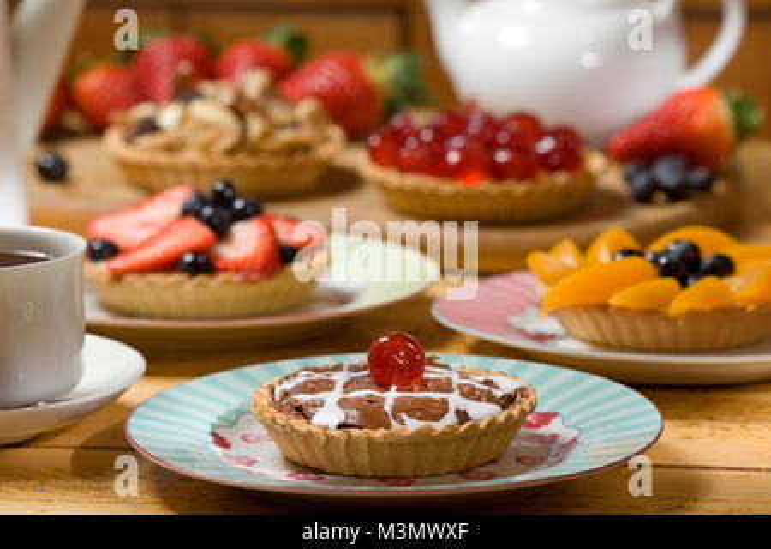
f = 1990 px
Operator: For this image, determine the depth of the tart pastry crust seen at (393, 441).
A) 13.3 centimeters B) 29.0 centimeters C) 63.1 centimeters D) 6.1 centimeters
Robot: C) 63.1 centimeters
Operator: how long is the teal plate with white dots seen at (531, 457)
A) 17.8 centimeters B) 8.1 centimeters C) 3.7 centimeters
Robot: A) 17.8 centimeters
